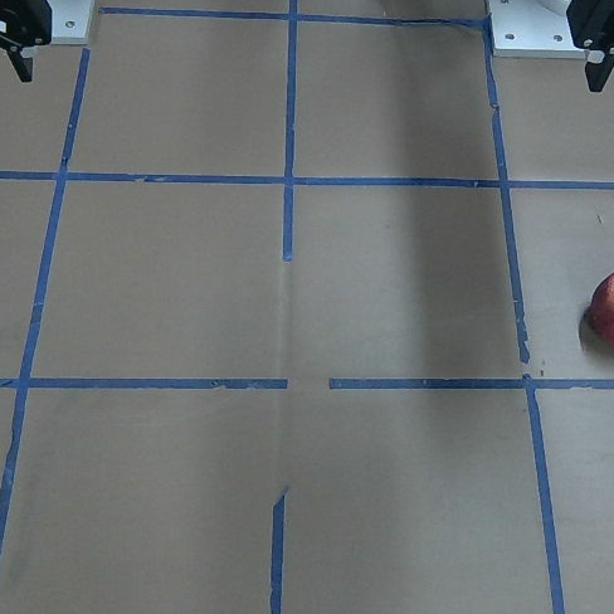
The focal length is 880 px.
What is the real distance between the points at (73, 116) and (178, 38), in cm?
16.2
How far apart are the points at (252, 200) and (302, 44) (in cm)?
23.6
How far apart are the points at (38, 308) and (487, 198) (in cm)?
49.0
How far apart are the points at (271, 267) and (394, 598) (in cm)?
34.4
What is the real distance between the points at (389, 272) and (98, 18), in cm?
48.9
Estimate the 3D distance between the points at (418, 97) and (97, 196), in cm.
38.6
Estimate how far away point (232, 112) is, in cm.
102.1
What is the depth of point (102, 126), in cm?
99.3
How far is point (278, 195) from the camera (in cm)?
95.9
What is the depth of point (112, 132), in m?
0.99
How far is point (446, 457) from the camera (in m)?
0.82
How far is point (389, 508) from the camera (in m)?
0.80
